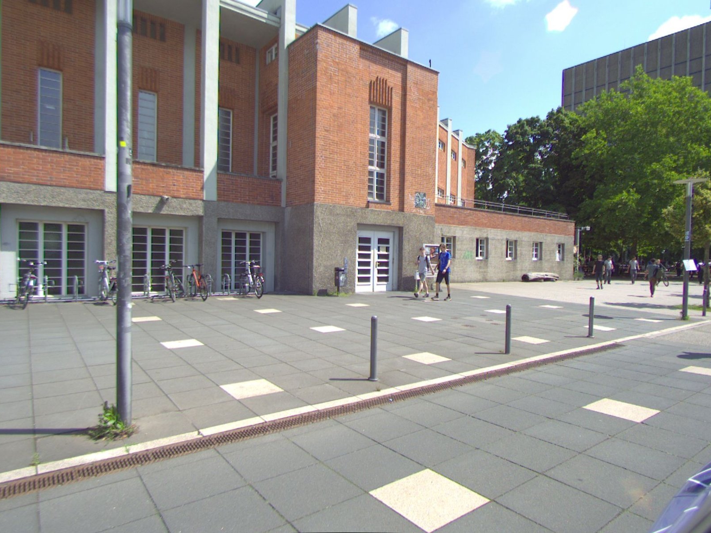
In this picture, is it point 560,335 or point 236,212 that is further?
point 236,212

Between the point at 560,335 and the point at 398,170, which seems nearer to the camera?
the point at 560,335

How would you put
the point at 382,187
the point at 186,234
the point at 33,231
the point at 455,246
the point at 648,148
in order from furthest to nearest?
the point at 648,148 → the point at 455,246 → the point at 382,187 → the point at 186,234 → the point at 33,231

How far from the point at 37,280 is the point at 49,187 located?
2.67 metres

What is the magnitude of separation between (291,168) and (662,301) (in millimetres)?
14948

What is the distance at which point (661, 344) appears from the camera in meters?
8.57

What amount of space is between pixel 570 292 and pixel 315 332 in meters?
15.1

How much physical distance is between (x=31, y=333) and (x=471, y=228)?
838 inches

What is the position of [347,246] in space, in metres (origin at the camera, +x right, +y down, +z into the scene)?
(-0.30, -0.69, 15.95)

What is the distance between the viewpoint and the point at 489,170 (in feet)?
152

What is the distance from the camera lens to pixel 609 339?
9.04 m

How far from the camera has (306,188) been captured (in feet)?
50.8

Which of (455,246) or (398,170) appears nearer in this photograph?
(398,170)

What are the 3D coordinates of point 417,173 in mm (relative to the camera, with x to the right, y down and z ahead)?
(2506, -3676, 17980)

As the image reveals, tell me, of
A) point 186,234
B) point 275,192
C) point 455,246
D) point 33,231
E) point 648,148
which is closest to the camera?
point 33,231

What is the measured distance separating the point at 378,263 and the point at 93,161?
1219 cm

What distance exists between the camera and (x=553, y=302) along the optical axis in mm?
15122

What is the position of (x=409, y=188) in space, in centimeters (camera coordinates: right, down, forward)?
(215, -305, 1776)

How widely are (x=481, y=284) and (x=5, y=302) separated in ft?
62.7

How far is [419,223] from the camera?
18.1 m

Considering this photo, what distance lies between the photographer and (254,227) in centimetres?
1648

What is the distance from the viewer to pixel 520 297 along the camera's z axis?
1648 cm

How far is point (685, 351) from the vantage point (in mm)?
7847
